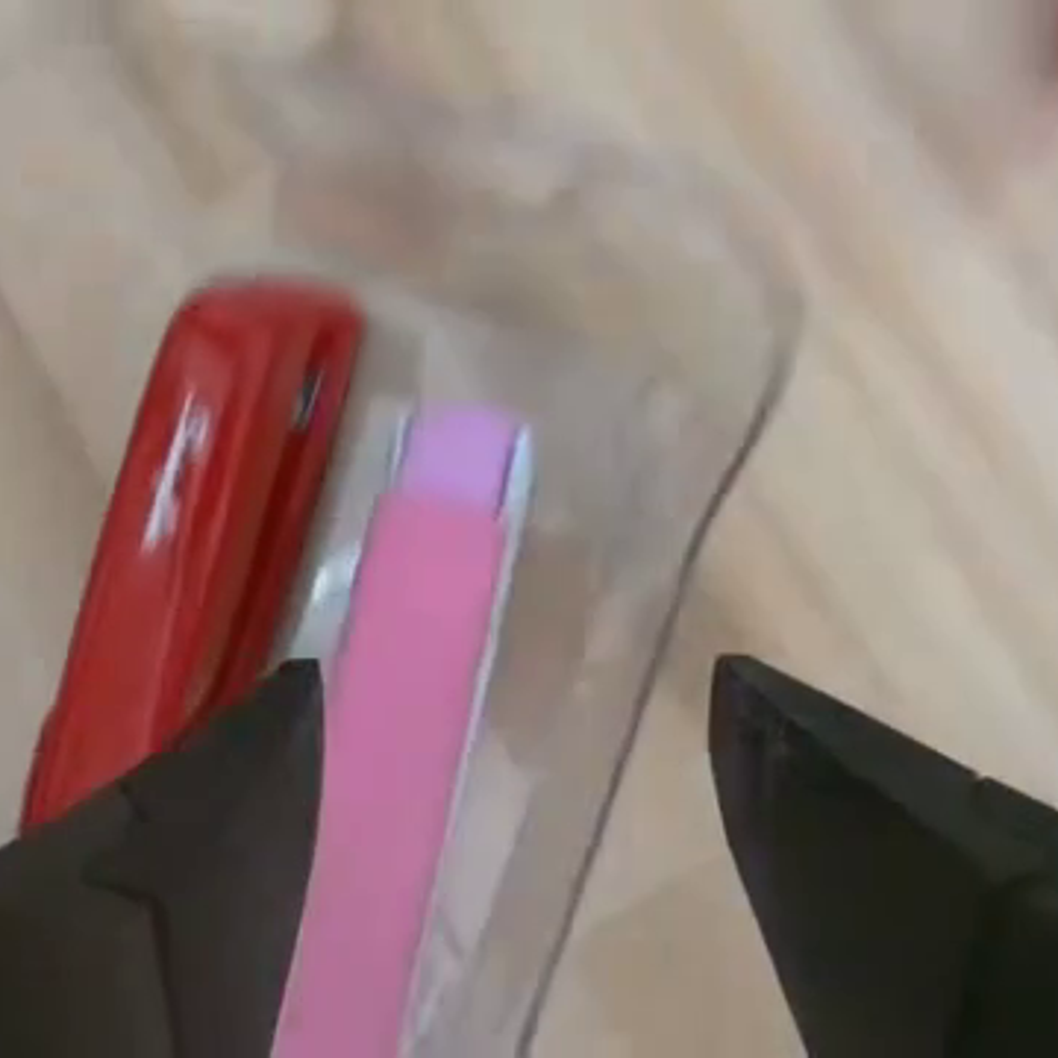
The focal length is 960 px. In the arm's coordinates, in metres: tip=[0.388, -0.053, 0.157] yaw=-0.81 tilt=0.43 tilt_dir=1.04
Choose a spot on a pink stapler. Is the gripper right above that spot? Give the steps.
Pink stapler: pixel (407, 674)
Going straight down, the gripper lands at: (545, 633)
Error right in the image ≈ -0.028 m
Error up in the image ≈ -0.005 m
Image right, in the arm's axes = (cos(yaw), sin(yaw)) = (cos(-0.81), sin(-0.81)) = (0.689, -0.724)
Image up, in the arm's axes = (-sin(yaw), cos(yaw)) = (0.724, 0.689)
Move = error right · image right + error up · image up = -0.028 · (0.689, -0.724) + (-0.005) · (0.724, 0.689) = (-0.023, 0.017) m
Goal = tip + move = (0.388, -0.053) + (-0.023, 0.017) = (0.365, -0.036) m
Distance to move = √((-0.023)² + 0.017²) = 0.029 m
Lined up (within 0.02 m)? 0.029 ≥ 0.02, so no
